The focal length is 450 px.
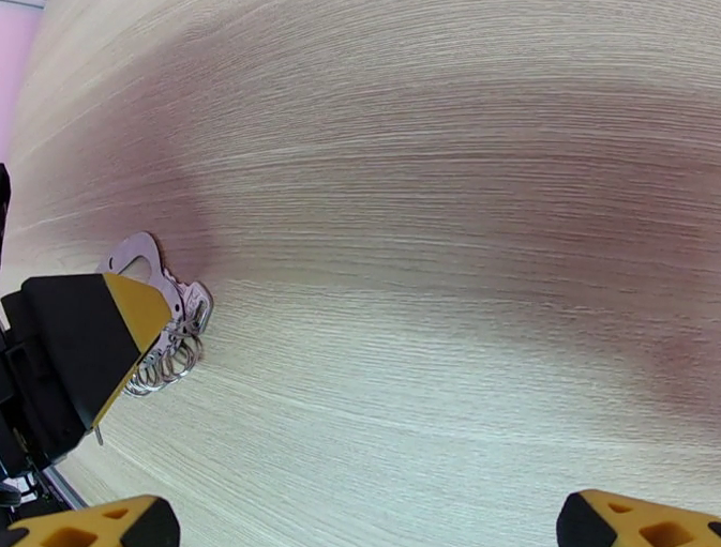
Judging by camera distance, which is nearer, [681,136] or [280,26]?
[681,136]

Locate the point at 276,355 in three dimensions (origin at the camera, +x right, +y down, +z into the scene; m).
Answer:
(-0.035, 0.034, 0.187)

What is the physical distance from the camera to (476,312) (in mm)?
142

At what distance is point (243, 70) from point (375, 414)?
17.0 centimetres

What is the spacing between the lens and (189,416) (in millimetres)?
223

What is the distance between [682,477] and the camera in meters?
0.102

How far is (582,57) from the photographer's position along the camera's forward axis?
4.76 inches

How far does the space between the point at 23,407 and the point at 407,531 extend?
154 mm

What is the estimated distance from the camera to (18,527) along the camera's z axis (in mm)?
59

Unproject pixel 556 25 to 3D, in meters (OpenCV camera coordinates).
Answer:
(0.066, -0.087, 0.125)

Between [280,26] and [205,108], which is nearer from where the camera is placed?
[280,26]

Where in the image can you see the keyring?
(139, 254)

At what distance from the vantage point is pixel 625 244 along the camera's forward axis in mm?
117

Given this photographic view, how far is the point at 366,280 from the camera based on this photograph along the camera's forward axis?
164 millimetres

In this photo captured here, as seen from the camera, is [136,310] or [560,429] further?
[136,310]

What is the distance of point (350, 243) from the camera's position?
0.550ft

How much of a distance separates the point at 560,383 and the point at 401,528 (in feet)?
0.279

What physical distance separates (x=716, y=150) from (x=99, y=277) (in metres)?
0.220
